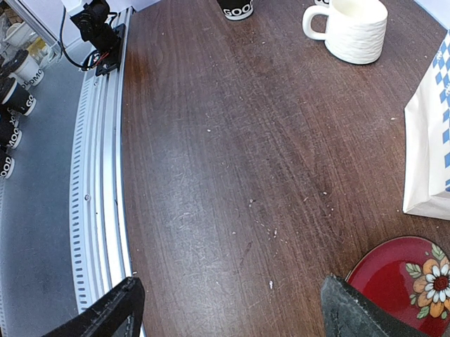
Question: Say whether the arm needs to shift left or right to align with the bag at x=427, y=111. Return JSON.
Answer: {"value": "right"}

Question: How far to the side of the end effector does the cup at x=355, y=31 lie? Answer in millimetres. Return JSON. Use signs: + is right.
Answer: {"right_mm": 176}

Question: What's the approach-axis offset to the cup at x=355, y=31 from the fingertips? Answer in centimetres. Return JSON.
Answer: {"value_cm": 25.8}

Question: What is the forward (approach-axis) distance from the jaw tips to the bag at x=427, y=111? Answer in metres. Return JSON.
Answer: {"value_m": 0.144}

